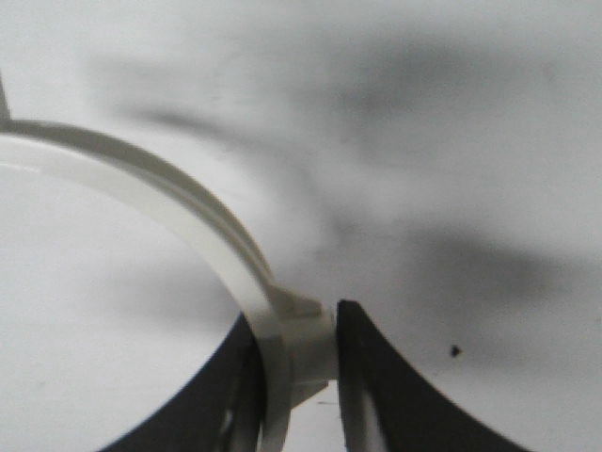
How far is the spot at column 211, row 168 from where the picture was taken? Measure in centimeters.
15.8 cm
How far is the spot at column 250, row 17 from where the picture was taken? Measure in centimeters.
14.6 cm
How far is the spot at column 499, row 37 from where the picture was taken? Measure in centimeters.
15.6 cm
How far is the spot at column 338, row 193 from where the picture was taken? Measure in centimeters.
16.5 cm
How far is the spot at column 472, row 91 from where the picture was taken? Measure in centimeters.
15.9 cm
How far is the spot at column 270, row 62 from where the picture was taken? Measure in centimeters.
15.1 cm
